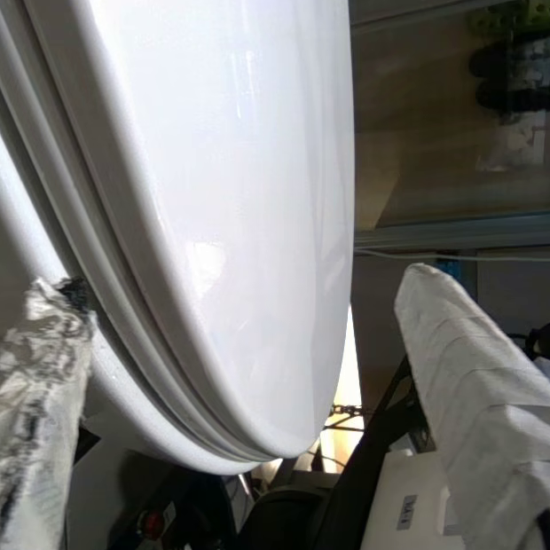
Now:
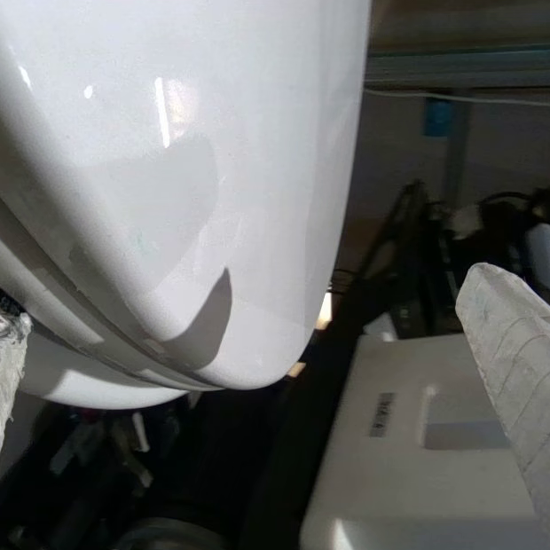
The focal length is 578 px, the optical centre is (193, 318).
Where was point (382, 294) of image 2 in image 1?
[403, 418]
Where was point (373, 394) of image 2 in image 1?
[399, 497]
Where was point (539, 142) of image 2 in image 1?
[544, 292]
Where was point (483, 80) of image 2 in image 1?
[484, 242]
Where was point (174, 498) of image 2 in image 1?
out of view
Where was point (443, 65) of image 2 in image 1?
[447, 231]
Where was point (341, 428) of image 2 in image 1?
[373, 524]
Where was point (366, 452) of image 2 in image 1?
[395, 542]
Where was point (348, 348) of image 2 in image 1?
[375, 462]
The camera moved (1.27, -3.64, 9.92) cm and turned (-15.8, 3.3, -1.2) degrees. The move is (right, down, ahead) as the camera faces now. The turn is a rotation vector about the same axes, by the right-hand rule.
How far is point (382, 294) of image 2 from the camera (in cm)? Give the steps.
Match in image 1: (403, 418)
Lens distortion: small
Without the rotation = (403, 418) rotated by (15.8, -3.3, 1.2) degrees = (364, 261)
Parallax in y = 261 − 294 = -33 px
Pixels from centre = 261 − 318 = -57 px
Depth = (focal length × move down − pixels from centre × move ahead) / parallax = (578 × (-3.64) − (-57) × 9.92) / (-33) = (-2103.92 − (-565.44)) / (-33) = -1538.48 / (-33) = 46.6 cm
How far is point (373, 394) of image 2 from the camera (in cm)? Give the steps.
Match in image 1: (399, 497)
Lens distortion: small
Without the rotation = (399, 497) rotated by (15.8, -3.3, 1.2) degrees = (352, 334)
Parallax in y = 334 − 394 = -60 px
Pixels from centre = 334 − 318 = 16 px
Depth = (focal length × move down − pixels from centre × move ahead) / parallax = (578 × (-3.64) − 16 × 9.92) / (-60) = (-2103.92 − 158.72) / (-60) = -2262.64 / (-60) = 37.7 cm
